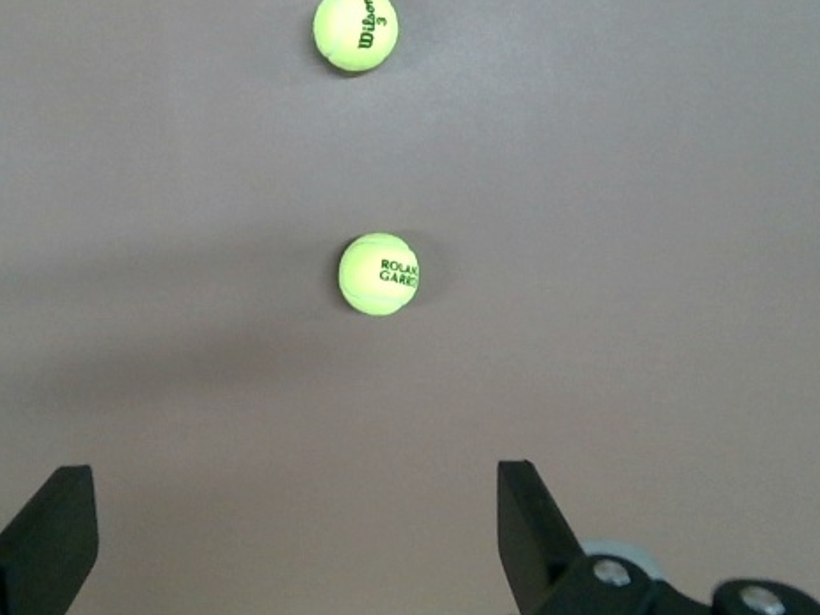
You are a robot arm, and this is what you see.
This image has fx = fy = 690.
hand move to the tennis ball at (356, 18) (metres) = right: 0.026, up: 0.176, forward: 0.387
